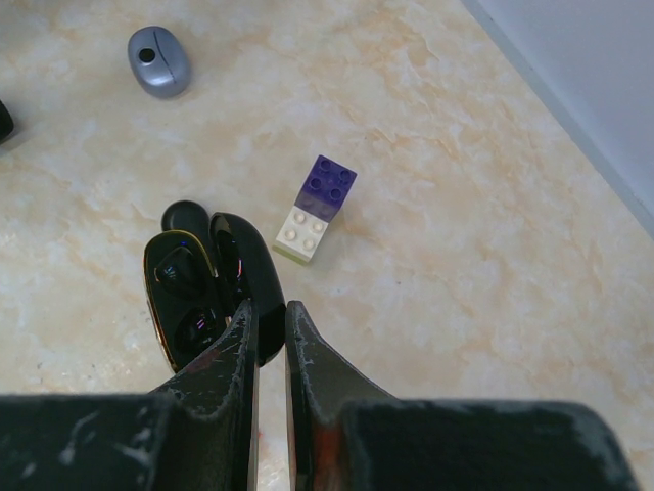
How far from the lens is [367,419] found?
33mm

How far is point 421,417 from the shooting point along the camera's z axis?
1.33 inches

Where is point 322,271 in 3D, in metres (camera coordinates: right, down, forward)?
(-0.005, 0.023, 0.387)

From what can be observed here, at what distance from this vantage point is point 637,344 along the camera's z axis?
43.8 centimetres

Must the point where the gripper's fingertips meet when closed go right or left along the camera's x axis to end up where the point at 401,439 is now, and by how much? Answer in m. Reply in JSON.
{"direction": "right", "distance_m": 0.023}

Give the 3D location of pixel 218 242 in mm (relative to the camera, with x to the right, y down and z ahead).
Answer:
(-39, -1, 153)

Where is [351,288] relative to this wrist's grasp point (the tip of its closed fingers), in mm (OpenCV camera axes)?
(37, 16, 242)

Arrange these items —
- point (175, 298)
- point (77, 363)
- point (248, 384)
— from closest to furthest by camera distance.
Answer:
point (248, 384)
point (175, 298)
point (77, 363)

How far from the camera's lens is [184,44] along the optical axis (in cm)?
40.4

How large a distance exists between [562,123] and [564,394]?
0.270 m

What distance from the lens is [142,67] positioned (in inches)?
14.36

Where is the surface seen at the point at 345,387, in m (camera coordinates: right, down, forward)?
(0.003, 0.026, 0.080)

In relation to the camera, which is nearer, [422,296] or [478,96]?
[422,296]

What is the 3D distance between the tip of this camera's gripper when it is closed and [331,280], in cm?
24.1

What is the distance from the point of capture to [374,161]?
0.420m

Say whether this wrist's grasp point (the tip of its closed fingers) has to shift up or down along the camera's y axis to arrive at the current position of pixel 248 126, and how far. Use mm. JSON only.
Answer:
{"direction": "up", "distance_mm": 131}

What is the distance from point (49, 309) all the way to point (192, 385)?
1.063 feet

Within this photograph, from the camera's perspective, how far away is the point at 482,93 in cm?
46.1

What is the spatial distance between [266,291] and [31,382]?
0.951ft

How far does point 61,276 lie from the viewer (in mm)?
340

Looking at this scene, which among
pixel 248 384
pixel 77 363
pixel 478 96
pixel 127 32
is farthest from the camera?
pixel 478 96

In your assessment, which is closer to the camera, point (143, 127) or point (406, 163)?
point (143, 127)

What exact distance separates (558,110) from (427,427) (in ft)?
1.733

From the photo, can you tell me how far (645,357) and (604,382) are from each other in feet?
0.167

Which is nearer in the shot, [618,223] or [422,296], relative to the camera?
[422,296]

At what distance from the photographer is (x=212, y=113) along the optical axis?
39.6cm

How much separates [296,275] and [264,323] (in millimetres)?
253
